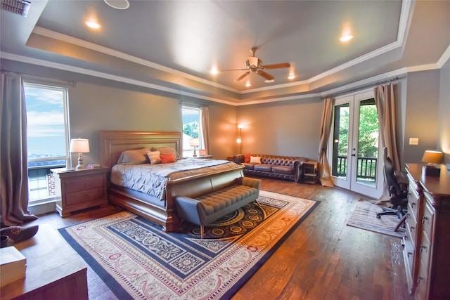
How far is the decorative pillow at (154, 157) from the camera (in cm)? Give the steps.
Edge pixels: (146, 154), (160, 154)
Physical size ~ 30.4 cm
Size in pixels = 160 - 146 = 14 px
Focal length ~ 210 px
Distance from the camera = focal length * physical size / size in pixels = 210 * 30.4 / 14 = 456.0 cm
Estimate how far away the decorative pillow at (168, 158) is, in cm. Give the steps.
Edge pixels: (160, 158), (175, 157)
Physical size ~ 34.7 cm
Size in pixels = sqrt((175 - 160)**2 + (158 - 157)**2) = 15 px
Distance from the camera = focal length * physical size / size in pixels = 210 * 34.7 / 15 = 485.8 cm
